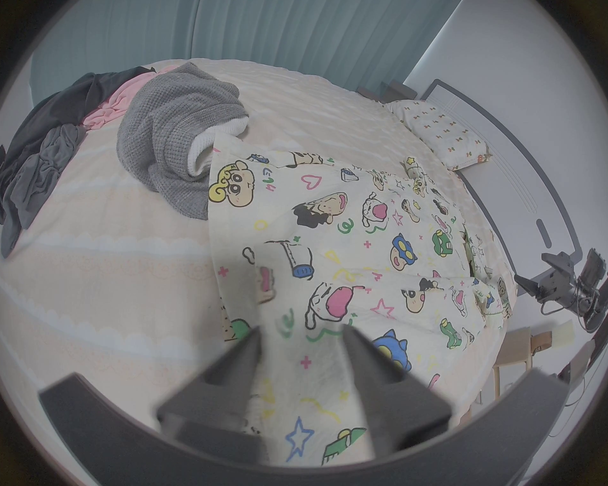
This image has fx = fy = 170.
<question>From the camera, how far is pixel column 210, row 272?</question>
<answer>11.7 cm, roughly.</answer>
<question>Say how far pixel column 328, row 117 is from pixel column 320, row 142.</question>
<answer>~16.4 cm</answer>
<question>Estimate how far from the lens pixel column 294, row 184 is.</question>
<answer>It's 16.8 cm away.</answer>
